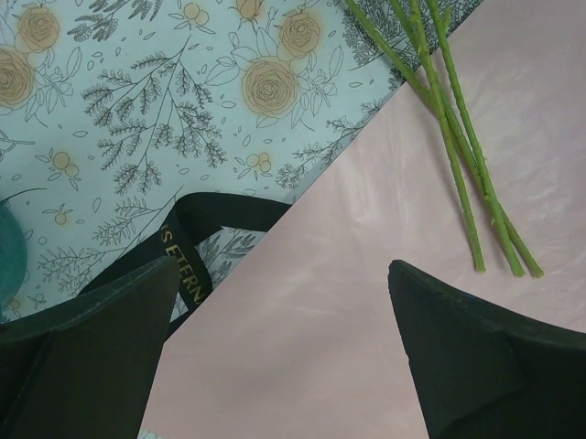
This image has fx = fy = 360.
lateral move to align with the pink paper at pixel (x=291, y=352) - right by 6mm
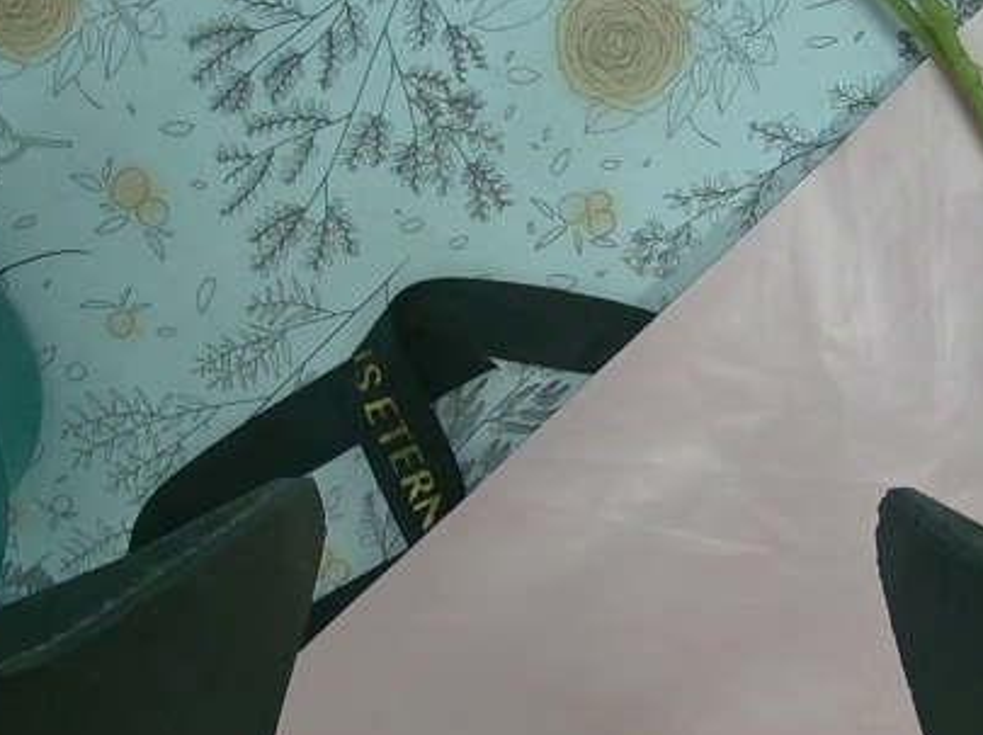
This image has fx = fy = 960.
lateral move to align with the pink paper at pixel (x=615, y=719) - right by 5mm
